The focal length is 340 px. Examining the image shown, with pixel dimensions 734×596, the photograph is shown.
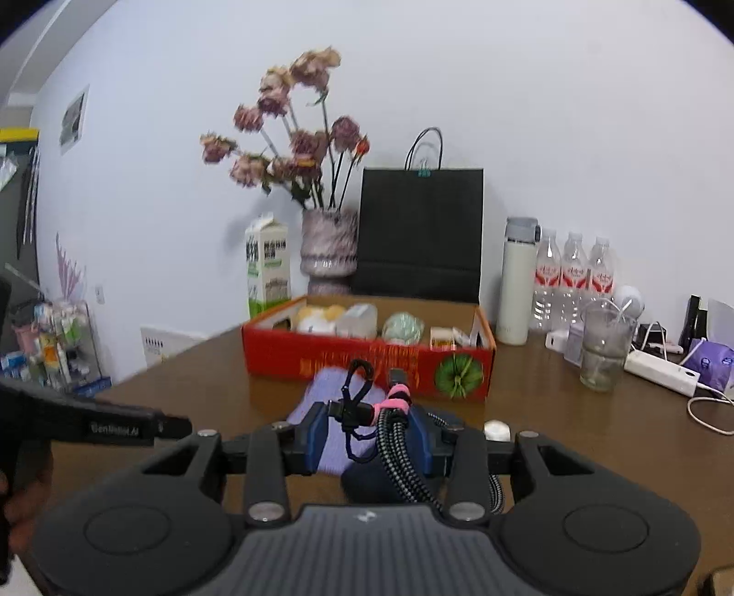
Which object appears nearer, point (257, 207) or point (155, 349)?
point (257, 207)

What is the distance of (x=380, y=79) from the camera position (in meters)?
0.644

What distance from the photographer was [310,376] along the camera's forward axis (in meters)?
0.426

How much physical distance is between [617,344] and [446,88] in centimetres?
62.8

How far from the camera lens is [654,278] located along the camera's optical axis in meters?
0.569

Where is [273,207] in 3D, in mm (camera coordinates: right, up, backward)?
(-253, 320, -832)

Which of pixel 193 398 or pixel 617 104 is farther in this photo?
pixel 617 104

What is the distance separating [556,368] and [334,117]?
72.2 cm

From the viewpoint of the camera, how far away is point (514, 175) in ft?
2.058

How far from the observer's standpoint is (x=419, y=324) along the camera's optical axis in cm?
55.9

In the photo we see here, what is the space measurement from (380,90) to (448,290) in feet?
1.630

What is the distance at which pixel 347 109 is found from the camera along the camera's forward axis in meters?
0.691

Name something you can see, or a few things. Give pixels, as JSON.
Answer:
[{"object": "pink strap", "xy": [393, 404]}]

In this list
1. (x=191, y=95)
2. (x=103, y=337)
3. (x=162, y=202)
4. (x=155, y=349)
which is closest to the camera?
(x=191, y=95)

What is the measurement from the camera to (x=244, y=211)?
0.863 meters

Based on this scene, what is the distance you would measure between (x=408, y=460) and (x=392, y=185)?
2.019 ft

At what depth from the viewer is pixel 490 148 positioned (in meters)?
0.626

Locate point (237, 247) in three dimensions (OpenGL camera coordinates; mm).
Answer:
(-374, 233, -901)
